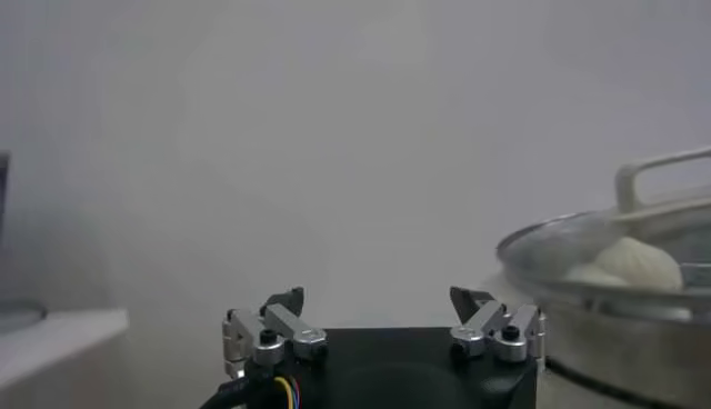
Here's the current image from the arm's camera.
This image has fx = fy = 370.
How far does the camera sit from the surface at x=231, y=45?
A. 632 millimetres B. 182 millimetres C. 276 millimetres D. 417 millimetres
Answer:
A
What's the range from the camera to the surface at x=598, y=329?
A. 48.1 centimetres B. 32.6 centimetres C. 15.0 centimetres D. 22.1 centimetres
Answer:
D
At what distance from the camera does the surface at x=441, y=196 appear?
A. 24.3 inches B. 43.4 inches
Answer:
A
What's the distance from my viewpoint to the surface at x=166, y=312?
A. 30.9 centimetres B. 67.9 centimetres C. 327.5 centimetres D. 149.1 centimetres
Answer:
B
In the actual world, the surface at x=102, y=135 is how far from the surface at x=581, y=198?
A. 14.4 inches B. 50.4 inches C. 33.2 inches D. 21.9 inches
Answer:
C
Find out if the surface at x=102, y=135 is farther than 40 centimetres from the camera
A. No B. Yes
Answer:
B
